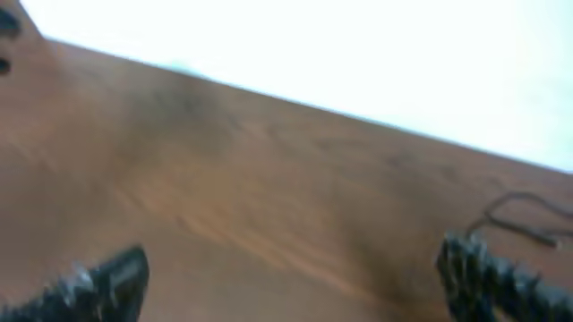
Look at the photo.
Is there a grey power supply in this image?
No
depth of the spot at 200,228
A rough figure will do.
Approx. 17in
